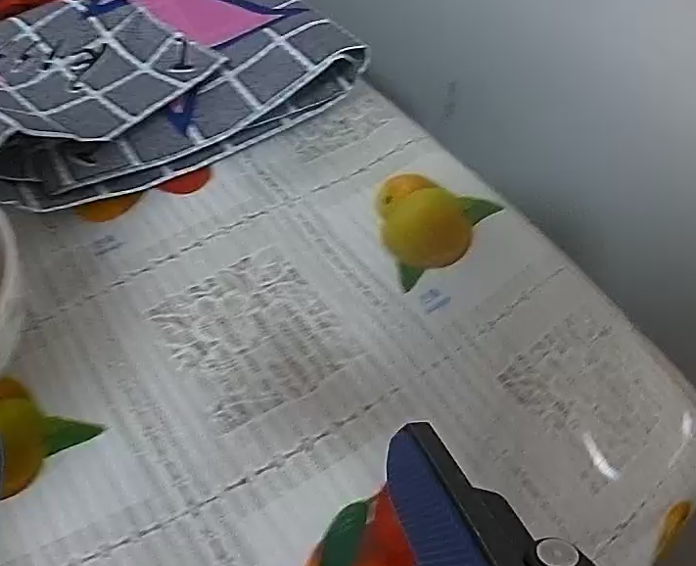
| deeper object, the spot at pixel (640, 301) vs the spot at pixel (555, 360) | The spot at pixel (640, 301) |
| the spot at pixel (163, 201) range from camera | 0.323 m |
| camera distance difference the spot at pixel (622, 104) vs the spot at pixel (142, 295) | 0.094 m |
